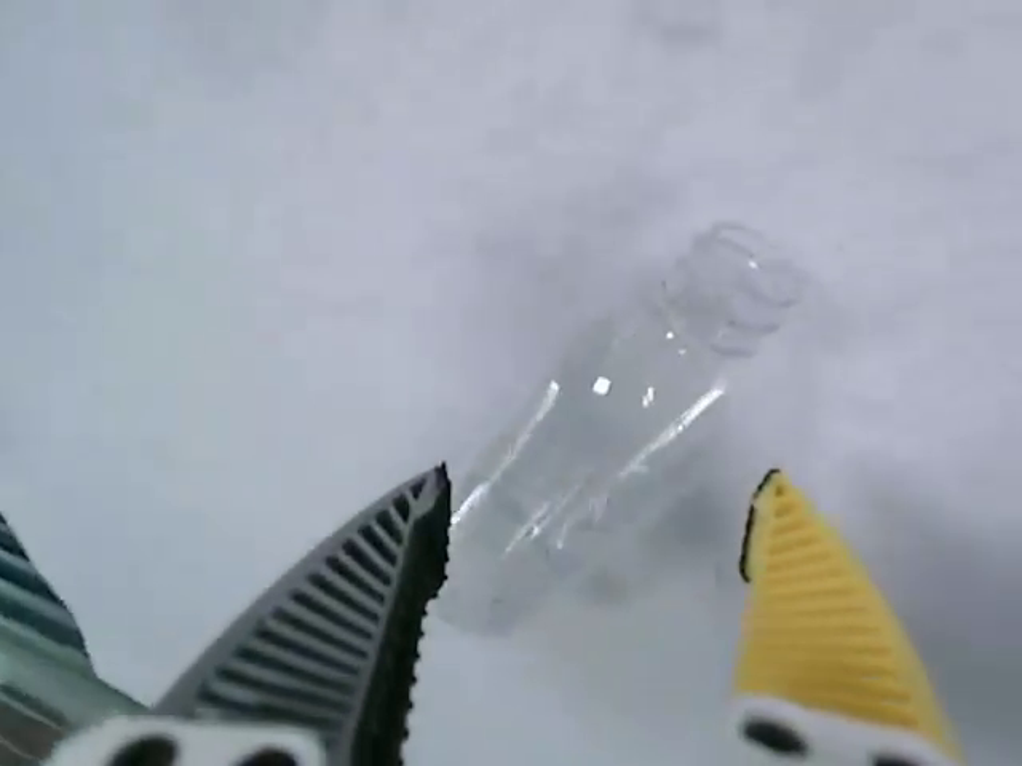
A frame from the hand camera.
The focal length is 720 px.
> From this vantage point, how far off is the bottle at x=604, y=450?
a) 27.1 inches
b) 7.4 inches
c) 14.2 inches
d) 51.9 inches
b
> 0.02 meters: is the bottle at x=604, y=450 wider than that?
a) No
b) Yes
b
